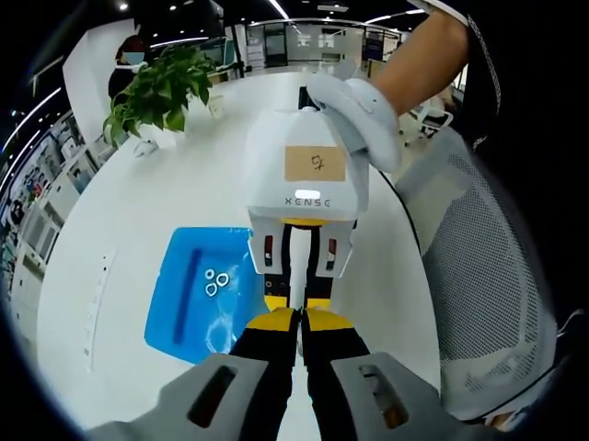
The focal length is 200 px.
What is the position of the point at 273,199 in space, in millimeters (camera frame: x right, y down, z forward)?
(-10, -9, 81)

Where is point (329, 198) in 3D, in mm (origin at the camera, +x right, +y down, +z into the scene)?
(13, -9, 80)

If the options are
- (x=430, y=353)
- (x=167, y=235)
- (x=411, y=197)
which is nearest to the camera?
(x=430, y=353)

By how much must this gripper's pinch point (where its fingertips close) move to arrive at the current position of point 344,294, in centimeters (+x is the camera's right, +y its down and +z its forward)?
(5.4, 3.3, 11.2)

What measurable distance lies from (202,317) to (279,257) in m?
0.152

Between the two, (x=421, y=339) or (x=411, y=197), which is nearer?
(x=421, y=339)

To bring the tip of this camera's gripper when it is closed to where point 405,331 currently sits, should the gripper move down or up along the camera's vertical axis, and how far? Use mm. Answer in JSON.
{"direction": "down", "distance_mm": 79}

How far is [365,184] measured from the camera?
0.100m

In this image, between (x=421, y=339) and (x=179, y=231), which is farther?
(x=179, y=231)

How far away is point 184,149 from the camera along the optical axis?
48.8 centimetres

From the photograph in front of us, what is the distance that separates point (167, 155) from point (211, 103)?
0.252m

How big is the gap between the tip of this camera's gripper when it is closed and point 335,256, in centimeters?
5.7

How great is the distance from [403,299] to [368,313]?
54 mm

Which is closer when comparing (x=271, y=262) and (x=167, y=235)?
(x=271, y=262)

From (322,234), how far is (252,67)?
6.328 meters

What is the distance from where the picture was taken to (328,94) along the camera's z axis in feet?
0.241

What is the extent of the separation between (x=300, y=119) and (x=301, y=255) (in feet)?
0.680

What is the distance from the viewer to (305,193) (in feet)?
0.260

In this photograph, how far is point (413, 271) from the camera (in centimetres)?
23.8

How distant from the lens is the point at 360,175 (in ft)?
0.304

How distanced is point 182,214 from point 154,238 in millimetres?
75

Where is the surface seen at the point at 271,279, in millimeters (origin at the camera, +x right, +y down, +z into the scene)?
(-23, 50, 162)

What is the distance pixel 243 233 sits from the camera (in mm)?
232

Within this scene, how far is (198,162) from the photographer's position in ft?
1.418

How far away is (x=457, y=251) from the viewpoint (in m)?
0.219

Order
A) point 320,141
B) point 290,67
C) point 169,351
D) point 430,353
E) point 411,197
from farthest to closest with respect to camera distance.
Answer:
1. point 290,67
2. point 411,197
3. point 430,353
4. point 169,351
5. point 320,141

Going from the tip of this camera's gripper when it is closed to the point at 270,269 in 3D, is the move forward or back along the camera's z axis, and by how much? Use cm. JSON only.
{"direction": "forward", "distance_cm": 4.5}
